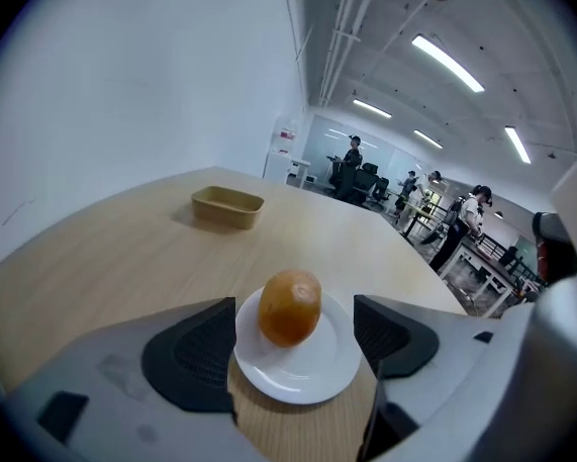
Of the round orange-brown food near column 290, row 308 and the spot at pixel column 305, row 202, the one with the larger depth is the spot at pixel column 305, row 202.
The distance from the camera to the spot at pixel column 366, row 120 comes out to 361 centimetres.
Measured from the camera, the spot at pixel column 176, row 111 is 37 centimetres away.
In this image, the depth of the spot at pixel column 311, row 255 is roughly 31 centimetres.
How much farther the spot at pixel column 221, row 150 is than the spot at pixel column 269, row 196 from the camera: 21 centimetres.
As the crow flies, the spot at pixel column 176, row 111 to the spot at pixel column 366, row 120 is 512 centimetres.
The spot at pixel column 221, row 150 and the round orange-brown food near column 290, row 308 are 91 centimetres apart.
